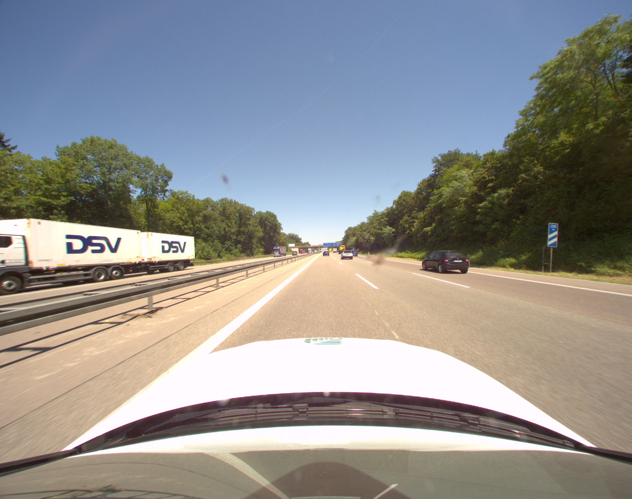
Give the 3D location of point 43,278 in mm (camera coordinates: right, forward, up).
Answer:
(-15842, 13521, -1719)

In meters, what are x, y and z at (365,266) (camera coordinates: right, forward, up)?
(4.08, 21.52, -1.69)

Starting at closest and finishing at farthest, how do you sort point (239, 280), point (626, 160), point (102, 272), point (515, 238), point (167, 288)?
1. point (167, 288)
2. point (239, 280)
3. point (626, 160)
4. point (102, 272)
5. point (515, 238)

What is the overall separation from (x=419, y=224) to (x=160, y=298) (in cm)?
4339

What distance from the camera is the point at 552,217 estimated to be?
813 inches

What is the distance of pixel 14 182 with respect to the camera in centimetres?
3944

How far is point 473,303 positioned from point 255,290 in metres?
7.25

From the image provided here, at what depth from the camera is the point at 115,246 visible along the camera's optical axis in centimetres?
1832

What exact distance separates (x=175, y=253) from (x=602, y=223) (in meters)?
35.9

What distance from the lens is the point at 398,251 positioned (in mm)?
52594

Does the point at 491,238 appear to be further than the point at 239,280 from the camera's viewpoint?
Yes

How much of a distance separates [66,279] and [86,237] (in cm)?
304

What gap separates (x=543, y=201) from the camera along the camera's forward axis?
19.4 m

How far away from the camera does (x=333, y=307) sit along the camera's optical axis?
20.7 feet

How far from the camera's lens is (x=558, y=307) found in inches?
238

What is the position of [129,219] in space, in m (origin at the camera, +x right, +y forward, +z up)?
(-46.09, 57.01, 6.79)

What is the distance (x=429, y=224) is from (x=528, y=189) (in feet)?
60.2

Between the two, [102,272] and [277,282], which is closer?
[277,282]

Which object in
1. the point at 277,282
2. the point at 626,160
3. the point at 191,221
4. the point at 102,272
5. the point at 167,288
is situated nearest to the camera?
the point at 167,288

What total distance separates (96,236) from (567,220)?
35332 millimetres

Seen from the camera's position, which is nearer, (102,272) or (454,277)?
(454,277)

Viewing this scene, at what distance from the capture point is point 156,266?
927 inches

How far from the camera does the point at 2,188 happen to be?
33.4 m
